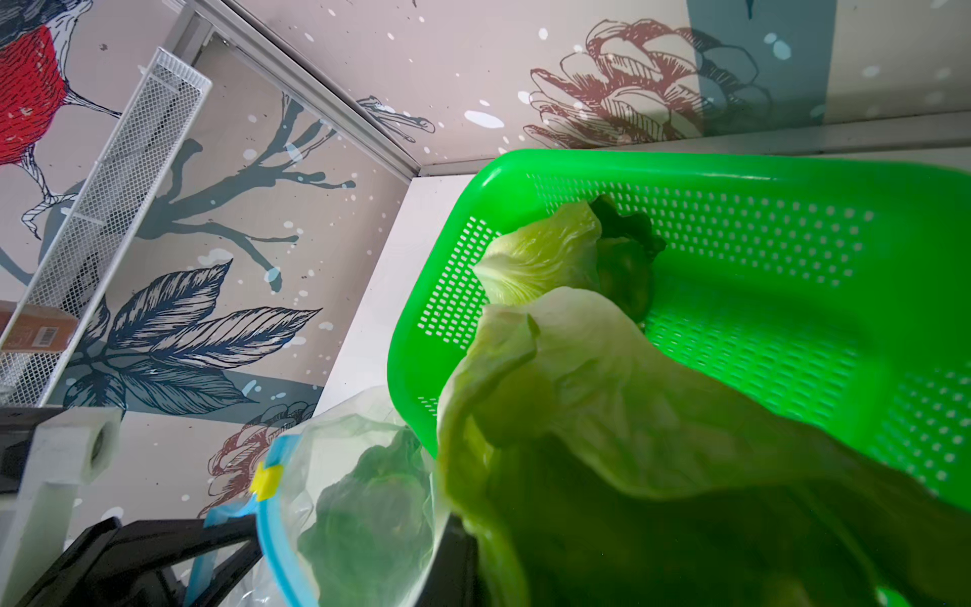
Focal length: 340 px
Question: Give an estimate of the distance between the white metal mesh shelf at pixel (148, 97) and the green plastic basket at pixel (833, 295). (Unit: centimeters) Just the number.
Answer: 71.8

